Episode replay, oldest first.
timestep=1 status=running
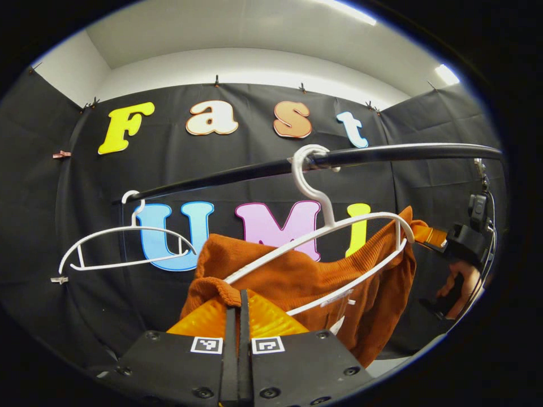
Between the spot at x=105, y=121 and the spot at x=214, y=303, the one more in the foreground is the spot at x=214, y=303.
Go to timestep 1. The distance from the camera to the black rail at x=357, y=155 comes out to 16 cm.
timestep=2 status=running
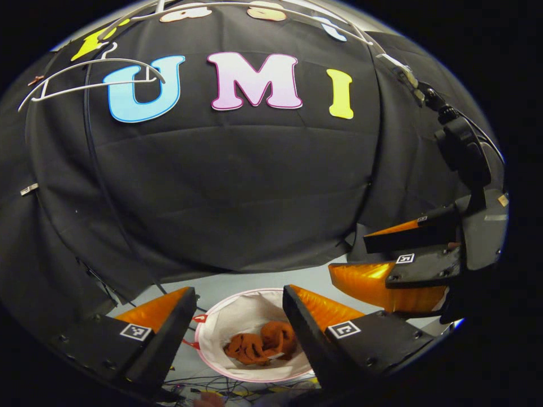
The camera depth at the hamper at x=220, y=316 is 42 cm.
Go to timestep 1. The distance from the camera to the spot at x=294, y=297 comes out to 17 cm.
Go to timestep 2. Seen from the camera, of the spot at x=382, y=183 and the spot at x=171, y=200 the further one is the spot at x=382, y=183.
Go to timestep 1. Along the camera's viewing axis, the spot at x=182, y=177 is 66 cm out.
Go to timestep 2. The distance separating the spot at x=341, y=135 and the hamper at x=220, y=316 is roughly 90 cm.
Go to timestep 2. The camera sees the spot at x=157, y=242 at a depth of 67 cm.
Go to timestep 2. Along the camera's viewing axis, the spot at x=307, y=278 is 89 cm out.
